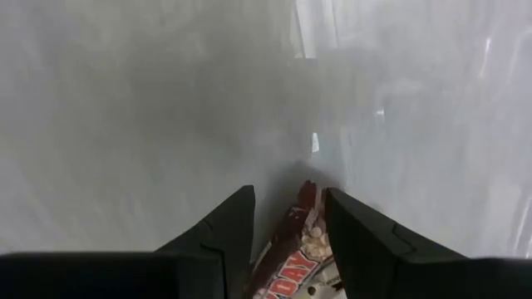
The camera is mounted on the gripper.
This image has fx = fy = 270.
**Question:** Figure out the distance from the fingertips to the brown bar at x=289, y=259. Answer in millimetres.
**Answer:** 33

